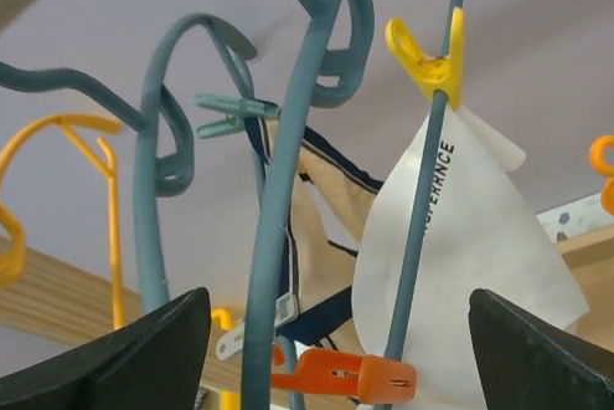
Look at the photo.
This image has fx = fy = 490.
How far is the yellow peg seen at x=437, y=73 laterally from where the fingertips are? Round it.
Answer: 4cm right
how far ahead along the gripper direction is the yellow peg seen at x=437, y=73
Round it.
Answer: 12cm
